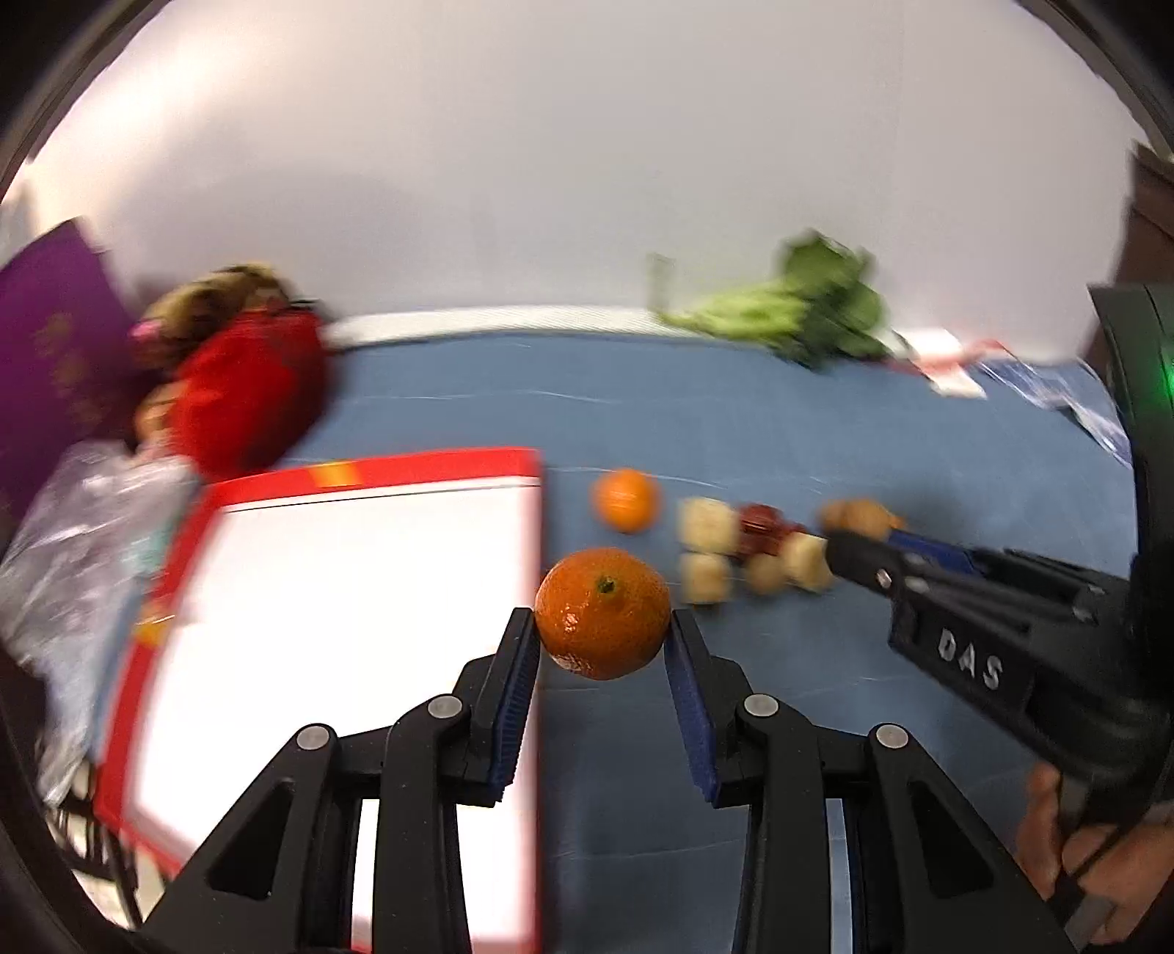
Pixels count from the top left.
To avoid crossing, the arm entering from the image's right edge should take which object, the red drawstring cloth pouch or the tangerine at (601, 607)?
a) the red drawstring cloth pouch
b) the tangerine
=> b)
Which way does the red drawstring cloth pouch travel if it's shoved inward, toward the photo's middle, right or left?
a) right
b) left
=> a)
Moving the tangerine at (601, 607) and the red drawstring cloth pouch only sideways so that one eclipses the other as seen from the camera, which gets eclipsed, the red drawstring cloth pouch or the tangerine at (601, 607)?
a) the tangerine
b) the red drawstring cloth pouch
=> b)
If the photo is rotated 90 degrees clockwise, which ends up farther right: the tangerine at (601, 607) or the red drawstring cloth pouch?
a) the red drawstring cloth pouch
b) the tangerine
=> a)
